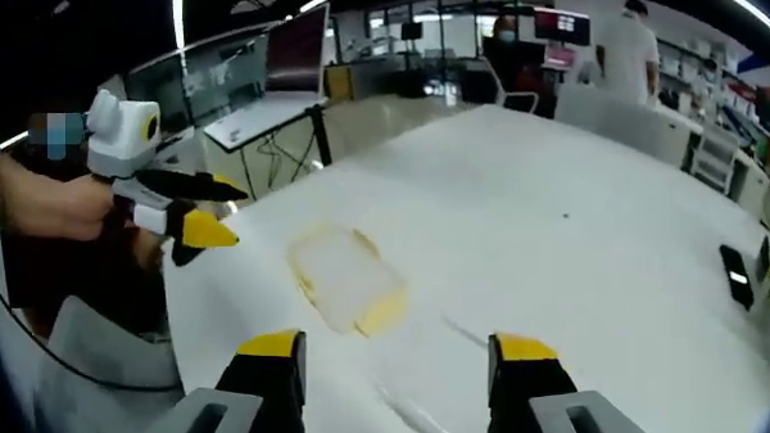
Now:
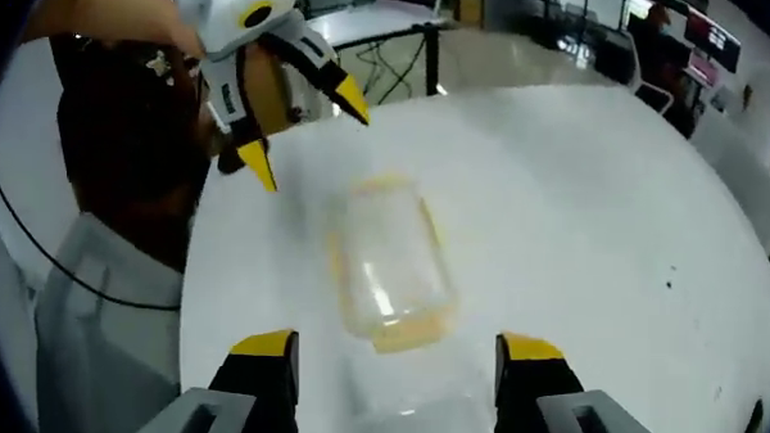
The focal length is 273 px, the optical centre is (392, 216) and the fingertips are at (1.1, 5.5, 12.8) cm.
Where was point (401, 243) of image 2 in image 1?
[350, 263]
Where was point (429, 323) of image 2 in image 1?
[393, 307]
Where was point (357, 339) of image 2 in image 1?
[343, 335]
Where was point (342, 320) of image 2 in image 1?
[327, 325]
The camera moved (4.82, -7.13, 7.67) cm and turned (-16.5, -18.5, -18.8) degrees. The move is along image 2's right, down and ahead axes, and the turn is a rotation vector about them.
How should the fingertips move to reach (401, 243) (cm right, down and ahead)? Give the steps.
Same point in image 1: (350, 263)
Lens distortion: small
Without the rotation = (350, 263) rotated by (16.5, 18.5, 18.8) degrees = (438, 183)
Parallax in y = 183 - 243 = -60 px
Pixels from centre = 183 - 216 = -33 px
Depth = (focal length * move down - pixels from centre * move ahead) / parallax = (273 * (-7.13) - (-33) * 7.67) / (-60) = (-1946.49 - (-253.11)) / (-60) = -1693.38 / (-60) = 28.2 cm
Right of the camera = (x - centre x) * depth / focal length = (401 - 392) * 28.2 / 273 = 0.9 cm
Down from the camera = (y - centre y) * depth / focal length = (243 - 216) * 28.2 / 273 = 2.8 cm
From the fingertips = (right, down, depth) - fingertips = (0.9, 2.8, 28.2) - (1.1, 5.5, 12.8) = (-0.2, -2.7, 15.4) cm
Between the fingers? no
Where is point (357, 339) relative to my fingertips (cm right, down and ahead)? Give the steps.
Same point in image 1: (343, 335)
Lens distortion: small
Without the rotation = (343, 335) rotated by (16.5, 18.5, 18.8) degrees = (411, 243)
Parallax in y = 243 - 339 = -96 px
Pixels from centre = 243 - 216 = 27 px
Depth = (focal length * move down - pixels from centre * move ahead) / parallax = (273 * (-7.13) - 27 * 7.67) / (-96) = (-1946.49 - 207.09) / (-96) = -2153.58 / (-96) = 22.4 cm
Right of the camera ≈ -3.1 cm
Down from the camera ≈ 11.0 cm
From the fingertips = (right, down, depth) - fingertips = (-3.1, 11.0, 22.4) - (1.1, 5.5, 12.8) = (-4.2, 5.5, 9.6) cm
Between the fingers? no
